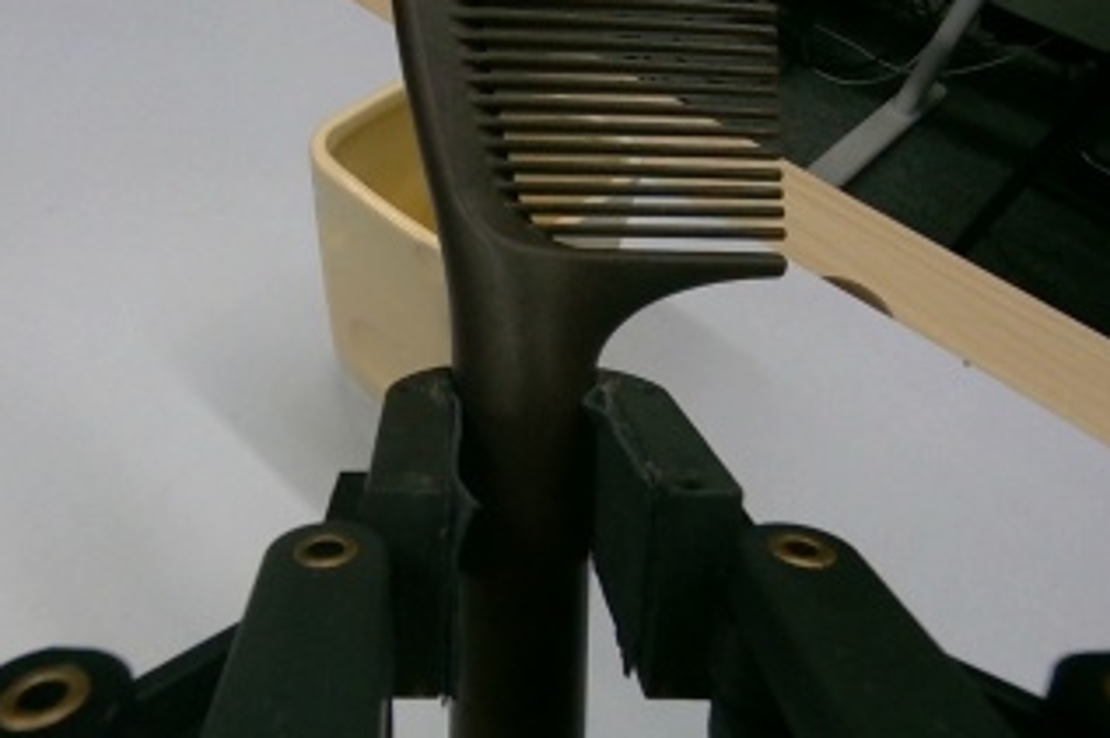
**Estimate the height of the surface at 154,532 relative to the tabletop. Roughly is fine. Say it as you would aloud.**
zero centimetres

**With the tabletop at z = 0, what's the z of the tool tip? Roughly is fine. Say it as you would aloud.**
sixteen centimetres

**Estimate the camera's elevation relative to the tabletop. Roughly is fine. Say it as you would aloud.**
twenty-six centimetres

